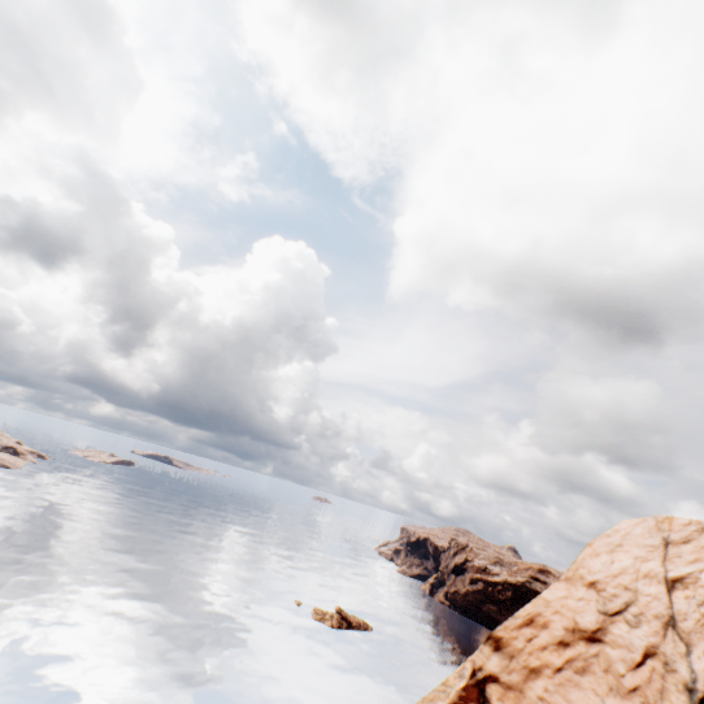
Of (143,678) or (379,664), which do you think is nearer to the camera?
(143,678)

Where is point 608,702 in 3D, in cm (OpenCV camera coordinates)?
(2049, 2842, 3340)

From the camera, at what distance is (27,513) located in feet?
246

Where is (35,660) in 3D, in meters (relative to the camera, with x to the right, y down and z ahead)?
(-28.47, 27.86, 34.40)

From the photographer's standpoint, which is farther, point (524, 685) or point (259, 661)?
point (259, 661)

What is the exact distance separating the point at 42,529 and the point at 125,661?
4447 cm

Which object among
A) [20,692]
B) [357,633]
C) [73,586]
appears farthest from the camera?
[357,633]

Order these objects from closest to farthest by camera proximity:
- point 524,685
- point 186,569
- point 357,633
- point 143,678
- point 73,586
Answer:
point 143,678 → point 524,685 → point 73,586 → point 357,633 → point 186,569

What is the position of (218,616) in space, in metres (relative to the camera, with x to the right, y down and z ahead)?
(-18.63, 36.91, 54.82)

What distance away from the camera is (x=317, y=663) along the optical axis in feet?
164

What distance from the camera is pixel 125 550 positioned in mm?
70555

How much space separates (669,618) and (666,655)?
9.58 ft

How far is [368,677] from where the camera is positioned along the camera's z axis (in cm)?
5002

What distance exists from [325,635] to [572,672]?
3488cm

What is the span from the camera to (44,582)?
162 ft

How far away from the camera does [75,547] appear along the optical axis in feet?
213

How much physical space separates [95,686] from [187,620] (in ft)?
60.4

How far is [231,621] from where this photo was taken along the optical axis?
178 ft

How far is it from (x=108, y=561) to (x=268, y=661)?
33.5m

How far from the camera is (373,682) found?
4912 cm

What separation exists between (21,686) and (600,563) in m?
53.9

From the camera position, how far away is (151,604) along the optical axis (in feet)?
171

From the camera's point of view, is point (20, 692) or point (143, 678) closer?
point (20, 692)
